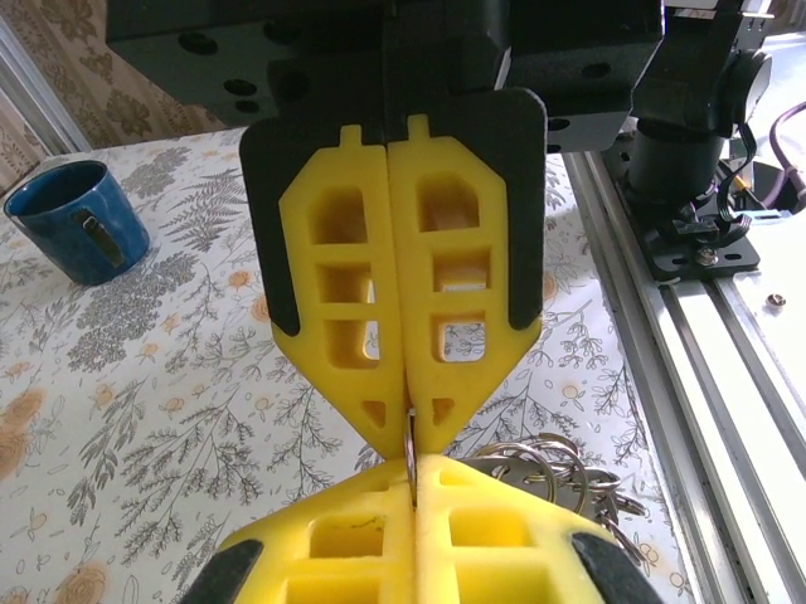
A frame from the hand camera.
What's the straight-line gap from fingertip to the dark blue mug? Tell me briefly. Answer: Looks like 43.5cm.
